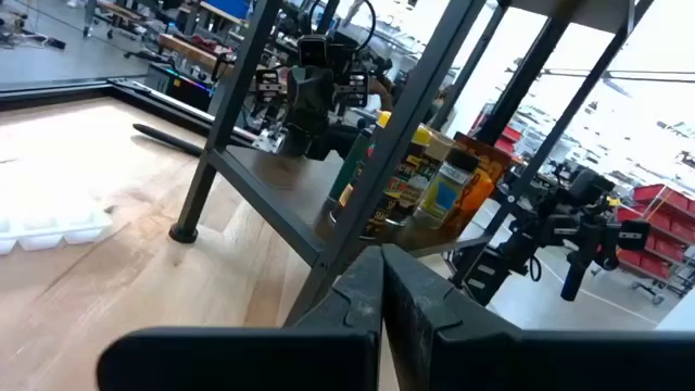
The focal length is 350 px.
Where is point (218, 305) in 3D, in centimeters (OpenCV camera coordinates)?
(-12.3, 10.0, 32.9)

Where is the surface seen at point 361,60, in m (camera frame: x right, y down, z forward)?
(0.018, -0.223, 0.566)

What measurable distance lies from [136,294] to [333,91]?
15.63 inches

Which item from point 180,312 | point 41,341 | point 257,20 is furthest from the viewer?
point 257,20

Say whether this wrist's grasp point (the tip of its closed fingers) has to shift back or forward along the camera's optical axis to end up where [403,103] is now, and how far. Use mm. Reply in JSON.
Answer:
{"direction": "forward", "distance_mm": 154}

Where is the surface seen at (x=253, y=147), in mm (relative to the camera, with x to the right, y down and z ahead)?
(-202, -109, 740)

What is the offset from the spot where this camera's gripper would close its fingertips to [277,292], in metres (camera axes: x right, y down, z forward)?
(-0.089, 0.083, 0.275)

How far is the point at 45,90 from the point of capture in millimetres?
526

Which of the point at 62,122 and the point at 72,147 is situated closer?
the point at 72,147

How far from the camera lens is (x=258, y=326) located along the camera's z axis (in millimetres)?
328

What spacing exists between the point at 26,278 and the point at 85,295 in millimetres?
42

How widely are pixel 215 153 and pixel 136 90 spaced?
1.636 feet

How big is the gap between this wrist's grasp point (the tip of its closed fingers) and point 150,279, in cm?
28.9

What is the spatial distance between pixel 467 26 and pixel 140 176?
17.13 inches

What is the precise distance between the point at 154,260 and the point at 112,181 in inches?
6.03

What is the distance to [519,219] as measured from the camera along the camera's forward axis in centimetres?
86.5

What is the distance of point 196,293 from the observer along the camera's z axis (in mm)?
329

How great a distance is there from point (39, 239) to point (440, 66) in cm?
34.5

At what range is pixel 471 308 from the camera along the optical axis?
0.064 metres

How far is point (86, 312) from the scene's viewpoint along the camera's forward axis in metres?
0.262

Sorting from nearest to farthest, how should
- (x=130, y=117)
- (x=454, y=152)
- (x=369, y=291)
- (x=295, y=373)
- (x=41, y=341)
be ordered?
(x=295, y=373) → (x=369, y=291) → (x=41, y=341) → (x=454, y=152) → (x=130, y=117)

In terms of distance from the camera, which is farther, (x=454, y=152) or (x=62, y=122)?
(x=62, y=122)

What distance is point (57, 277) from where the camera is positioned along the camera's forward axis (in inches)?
10.90

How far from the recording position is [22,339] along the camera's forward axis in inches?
8.89

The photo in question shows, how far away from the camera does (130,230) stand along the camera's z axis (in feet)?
1.197

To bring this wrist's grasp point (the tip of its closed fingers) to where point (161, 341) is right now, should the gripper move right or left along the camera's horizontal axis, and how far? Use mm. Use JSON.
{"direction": "left", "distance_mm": 29}

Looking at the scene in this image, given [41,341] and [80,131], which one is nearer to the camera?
[41,341]
